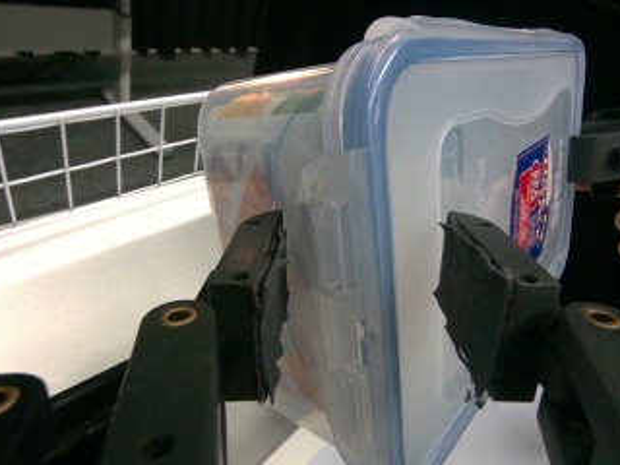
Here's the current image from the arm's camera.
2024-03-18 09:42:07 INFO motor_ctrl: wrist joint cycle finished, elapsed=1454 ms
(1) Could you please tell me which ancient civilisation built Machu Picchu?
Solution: The Inca civilisation.
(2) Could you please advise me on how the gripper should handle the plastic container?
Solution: Hold it firmly but gently by its sides, avoiding pressure on the clips so that it doesn't pop open.
(3) Does the spot at (107, 66) appear closer to the camera than the spot at (475, 43) in this picture? (yes/no)
Solution: No.
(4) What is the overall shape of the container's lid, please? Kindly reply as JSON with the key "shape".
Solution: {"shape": "rounded rectangle"}
(5) I'd like the distance from the camera to the blue-rimmed lid @ (479, 126).
Solution: 152 mm.
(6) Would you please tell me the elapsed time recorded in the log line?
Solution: The recorded elapsed time is 1454 ms.
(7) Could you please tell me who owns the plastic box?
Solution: Sorry, the photo can't show that.
